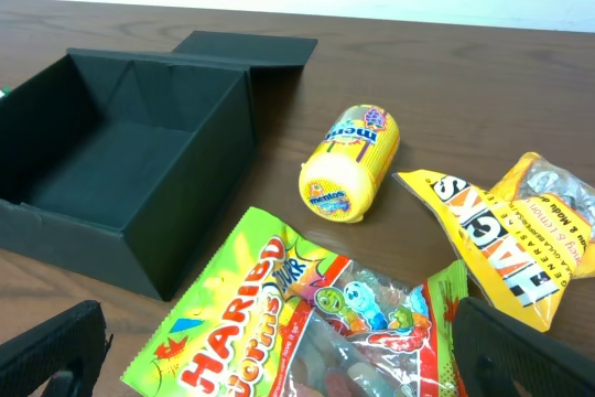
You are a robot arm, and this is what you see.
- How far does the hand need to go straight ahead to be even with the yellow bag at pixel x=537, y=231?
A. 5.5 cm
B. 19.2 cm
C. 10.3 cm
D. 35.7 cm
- C
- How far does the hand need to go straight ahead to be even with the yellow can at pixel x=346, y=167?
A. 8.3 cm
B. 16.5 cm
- B
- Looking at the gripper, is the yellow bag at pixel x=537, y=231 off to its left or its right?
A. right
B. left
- A
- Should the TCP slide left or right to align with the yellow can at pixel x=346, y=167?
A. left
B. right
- B
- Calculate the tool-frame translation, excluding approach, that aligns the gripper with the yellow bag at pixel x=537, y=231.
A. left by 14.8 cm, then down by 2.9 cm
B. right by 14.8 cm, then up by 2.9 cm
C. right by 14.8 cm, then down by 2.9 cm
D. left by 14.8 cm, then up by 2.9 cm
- C
